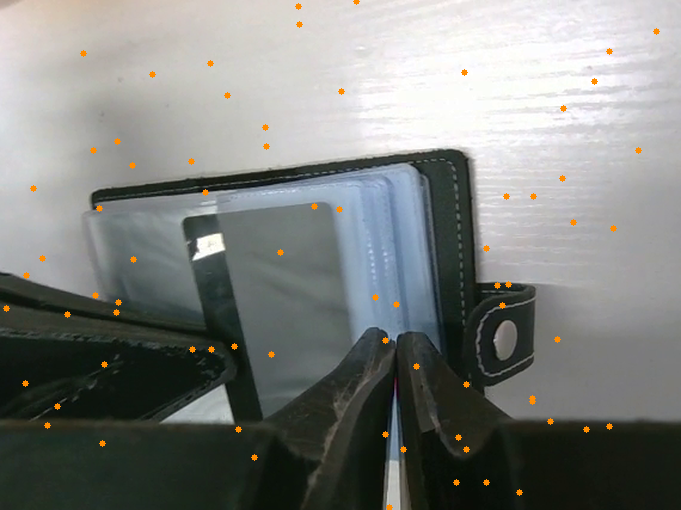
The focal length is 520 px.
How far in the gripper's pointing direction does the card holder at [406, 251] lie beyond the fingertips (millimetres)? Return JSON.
{"answer_mm": 26}
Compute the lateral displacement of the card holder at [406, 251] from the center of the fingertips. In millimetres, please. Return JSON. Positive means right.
{"right_mm": 4}
